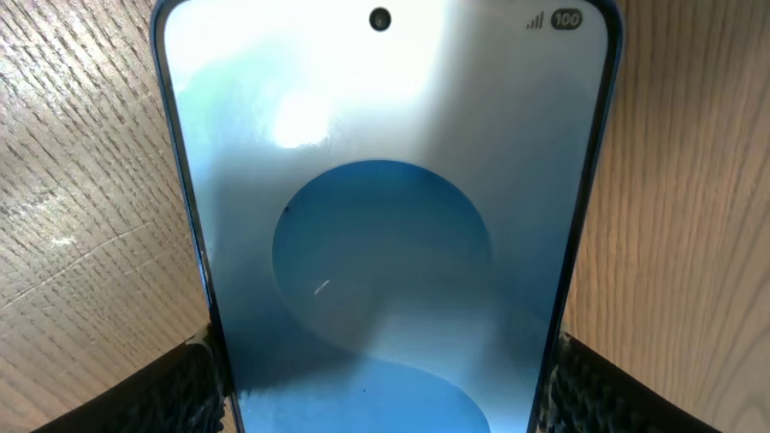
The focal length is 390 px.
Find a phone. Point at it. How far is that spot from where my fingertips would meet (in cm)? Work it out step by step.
Where the fingertips would meet: at (384, 355), depth ~ 9.5 cm
Phone: at (386, 122), depth ~ 7.0 cm
Ahead = object depth - fingertip depth = 7.0 - 9.5 = -2.5 cm
Right of the fingertips ~ 0.1 cm
Down from the fingertips ~ -5.1 cm
Straight-line distance = sqrt(ahead**2 + right**2 + down**2) = sqrt((-2.5)**2 + 0.1**2 + (-5.1)**2) = 5.7 cm
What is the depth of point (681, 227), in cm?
20.9
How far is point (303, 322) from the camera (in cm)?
8.7
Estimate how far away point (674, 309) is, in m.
0.245
